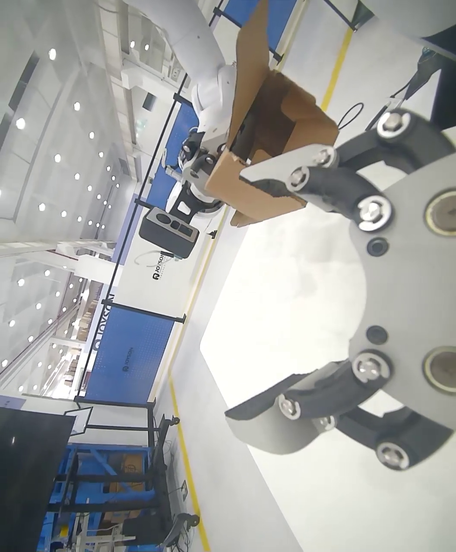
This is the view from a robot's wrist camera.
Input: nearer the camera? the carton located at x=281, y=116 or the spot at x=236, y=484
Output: the carton located at x=281, y=116
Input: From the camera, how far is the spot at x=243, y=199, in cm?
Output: 20.9 centimetres
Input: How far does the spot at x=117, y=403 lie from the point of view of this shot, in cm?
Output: 308.6 centimetres
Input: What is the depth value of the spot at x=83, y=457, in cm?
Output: 208.2 centimetres
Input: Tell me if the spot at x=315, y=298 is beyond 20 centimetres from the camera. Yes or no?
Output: yes
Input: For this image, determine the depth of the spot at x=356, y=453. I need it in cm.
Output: 22.8 centimetres
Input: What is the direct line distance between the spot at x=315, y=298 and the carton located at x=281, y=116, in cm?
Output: 28.0 centimetres
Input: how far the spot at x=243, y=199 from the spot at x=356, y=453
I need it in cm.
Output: 31.5 centimetres
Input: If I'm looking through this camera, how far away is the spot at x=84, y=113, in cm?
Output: 435.8 centimetres
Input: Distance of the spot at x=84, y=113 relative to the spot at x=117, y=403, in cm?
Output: 613.1 centimetres
